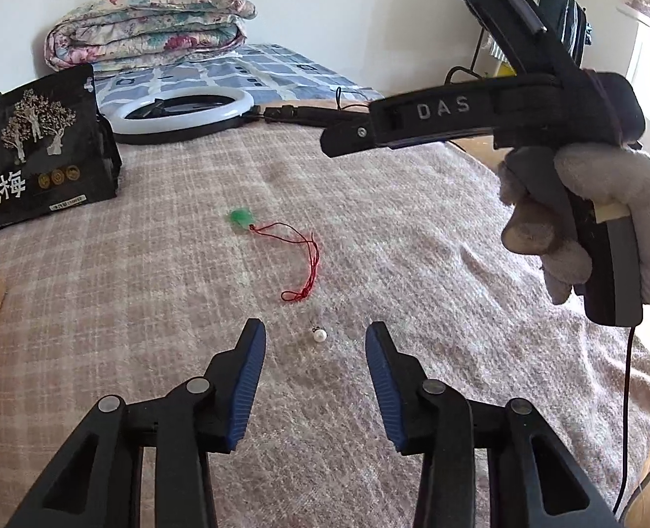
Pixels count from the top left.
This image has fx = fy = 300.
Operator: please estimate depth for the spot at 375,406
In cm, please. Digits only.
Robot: 17.1
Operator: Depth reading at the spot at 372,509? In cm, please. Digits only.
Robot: 12.7
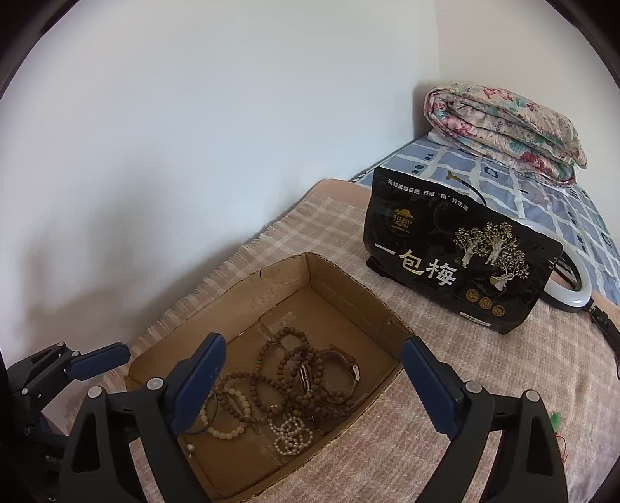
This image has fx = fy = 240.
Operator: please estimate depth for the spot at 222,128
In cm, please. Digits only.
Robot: 29.9
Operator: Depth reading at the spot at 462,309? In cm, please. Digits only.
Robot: 24.7
